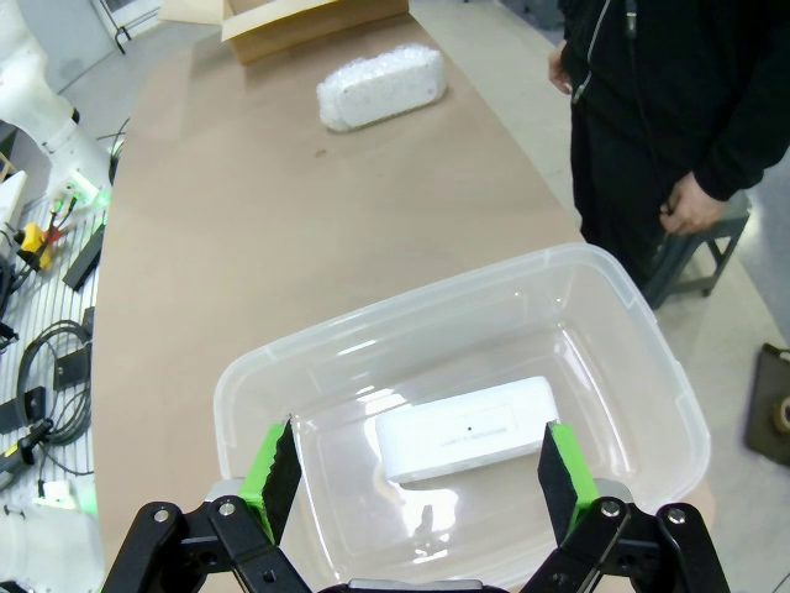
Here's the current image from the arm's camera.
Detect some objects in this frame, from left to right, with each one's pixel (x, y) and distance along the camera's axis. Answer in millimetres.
bubble-wrapped package: [361, 93], 527 mm
white rectangular box: [498, 424], 304 mm
clear plastic bin: [570, 316], 389 mm

